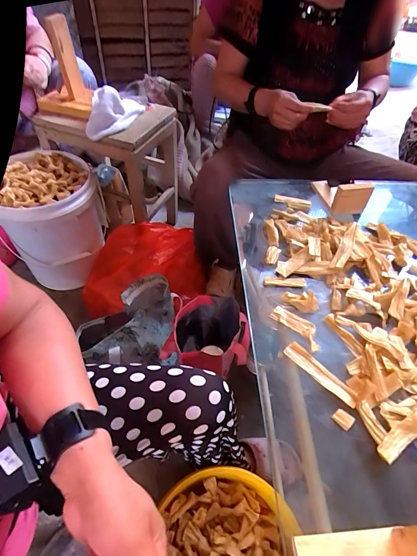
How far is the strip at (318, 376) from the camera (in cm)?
44.8
